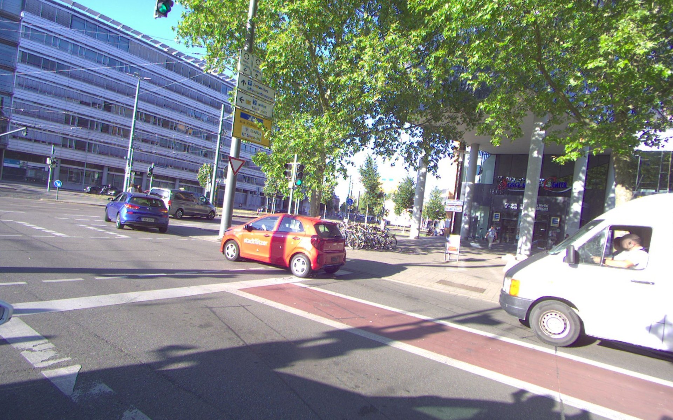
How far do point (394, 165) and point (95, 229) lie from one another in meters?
13.2

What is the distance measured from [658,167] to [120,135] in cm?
7185

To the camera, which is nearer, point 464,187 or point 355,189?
point 464,187

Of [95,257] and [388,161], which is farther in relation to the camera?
[388,161]

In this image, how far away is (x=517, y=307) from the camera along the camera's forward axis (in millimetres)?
5721

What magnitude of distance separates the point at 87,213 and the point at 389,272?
16382 millimetres

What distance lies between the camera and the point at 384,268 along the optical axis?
11258 millimetres

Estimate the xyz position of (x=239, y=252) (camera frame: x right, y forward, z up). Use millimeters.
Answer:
(-2723, 9521, -884)

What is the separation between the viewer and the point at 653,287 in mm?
4869

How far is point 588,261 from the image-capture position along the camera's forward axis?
17.4 feet

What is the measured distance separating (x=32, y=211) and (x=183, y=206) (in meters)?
7.98

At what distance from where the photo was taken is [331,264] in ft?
28.2

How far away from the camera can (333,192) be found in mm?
50932

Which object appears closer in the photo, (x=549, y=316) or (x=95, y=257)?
(x=549, y=316)

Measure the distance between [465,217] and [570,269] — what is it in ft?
102

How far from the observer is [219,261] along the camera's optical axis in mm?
9510

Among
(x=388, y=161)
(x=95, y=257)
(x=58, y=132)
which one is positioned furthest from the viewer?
(x=58, y=132)

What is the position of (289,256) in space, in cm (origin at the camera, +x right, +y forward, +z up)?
(-120, 862, -88)

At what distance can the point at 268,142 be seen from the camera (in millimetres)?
15816

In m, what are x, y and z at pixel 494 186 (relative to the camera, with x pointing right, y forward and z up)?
(17.26, 38.18, 3.56)

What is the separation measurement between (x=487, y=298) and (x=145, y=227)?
12522mm

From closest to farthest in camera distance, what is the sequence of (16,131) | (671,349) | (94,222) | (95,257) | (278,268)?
1. (671,349)
2. (95,257)
3. (278,268)
4. (94,222)
5. (16,131)

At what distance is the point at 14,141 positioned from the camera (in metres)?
46.0
